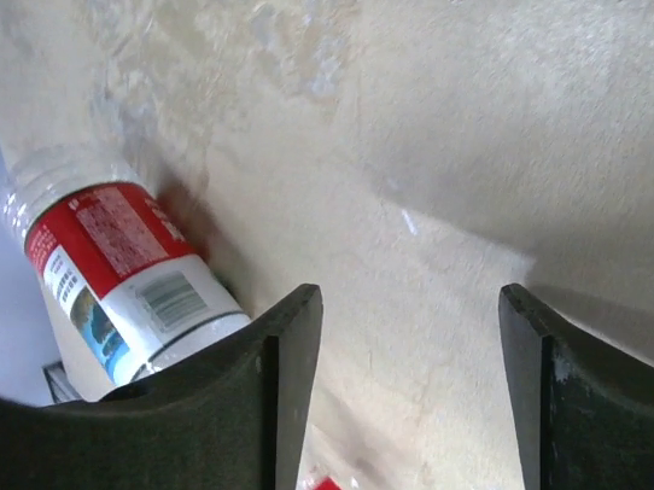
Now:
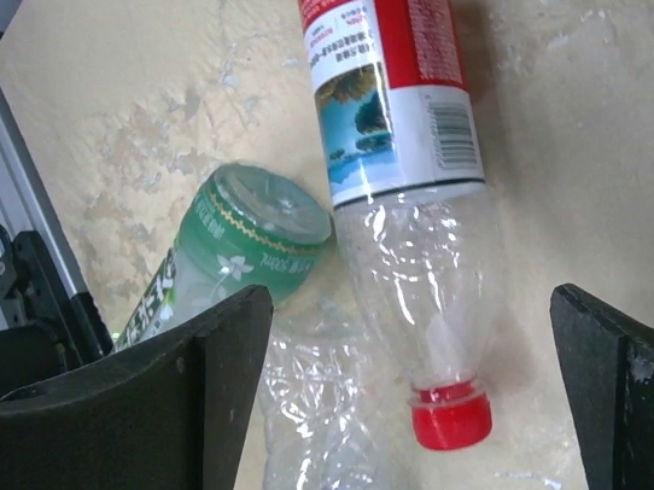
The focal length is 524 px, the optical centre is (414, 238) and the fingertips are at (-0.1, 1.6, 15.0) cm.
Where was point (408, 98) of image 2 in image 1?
[116, 298]
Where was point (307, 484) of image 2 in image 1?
out of view
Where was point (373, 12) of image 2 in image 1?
[65, 254]
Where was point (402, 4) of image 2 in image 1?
[83, 235]
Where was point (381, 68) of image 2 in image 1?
[88, 289]
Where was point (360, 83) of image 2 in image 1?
[82, 308]
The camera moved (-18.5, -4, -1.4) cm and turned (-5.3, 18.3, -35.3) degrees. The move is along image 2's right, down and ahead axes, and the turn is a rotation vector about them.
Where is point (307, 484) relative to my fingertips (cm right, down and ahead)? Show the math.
Match in image 1: out of view, so can't triangulate
Depth ≈ 26.3 cm
Right of the camera ≈ -5.5 cm
Down from the camera ≈ 12.5 cm
Offset = (right, down, depth) − fingertips = (-5.5, 12.5, 26.3) − (-0.1, 1.6, 15.0) = (-5.4, 10.9, 11.3) cm
Would the fingertips close on that exact spot? no
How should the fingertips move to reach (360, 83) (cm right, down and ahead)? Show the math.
Match in image 1: (82, 308)
Lens distortion: small
Corrected for the turn = (82, 308) rotated by (5.3, -18.3, 35.3) degrees = (-173, -59)
Parallax in x = -173 − 360 = -533 px
Pixels from centre = -173 − 414 = -587 px
Depth = (focal length × move right − pixels from centre × move ahead) ÷ parallax = (524 × (-18.5) − (-587) × (-1.4)) ÷ (-533) = (-9694 − 821.8) ÷ (-533) = -10515.8 ÷ (-533) = 19.7 cm
Right of the camera = (x − centre x) × depth ÷ focal length = (360 − 414) × 19.7 ÷ 524 = -2.0 cm
Down from the camera = (y − centre y) × depth ÷ focal length = (83 − 238) × 19.7 ÷ 524 = -5.8 cm
Offset = (right, down, depth) − fingertips = (-2.0, -5.8, 19.7) − (-0.1, 1.6, 15.0) = (-1.9, -7.4, 4.7) cm
Would the fingertips close on that exact spot? no
